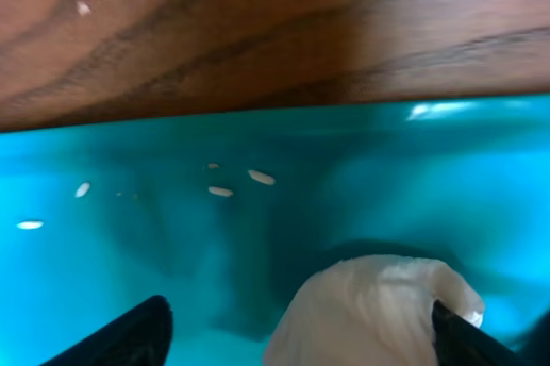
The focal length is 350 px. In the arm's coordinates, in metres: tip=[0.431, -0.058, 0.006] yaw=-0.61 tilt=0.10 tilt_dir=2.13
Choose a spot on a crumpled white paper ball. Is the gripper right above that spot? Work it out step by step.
Crumpled white paper ball: pixel (368, 320)
Where the gripper would land: (291, 315)
Error right in the picture ≈ 0.019 m
Error up in the picture ≈ 0.007 m
Picture right, in the arm's axes = (cos(yaw), sin(yaw)) = (cos(-0.61), sin(-0.61)) = (0.820, -0.573)
Picture up, in the arm's axes = (-sin(yaw), cos(yaw)) = (0.573, 0.820)
Move = error right * picture right + error up * picture up = 0.019 * (0.820, -0.573) + 0.007 * (0.573, 0.820) = (0.020, -0.005) m
Target = tip + move = (0.431, -0.058) + (0.020, -0.005) = (0.451, -0.063) m
Length of the move = sqrt(0.020^2 + (-0.005)^2) = 0.021 m
Lined up (within 0.02 m)? 0.021 >= 0.02, so no
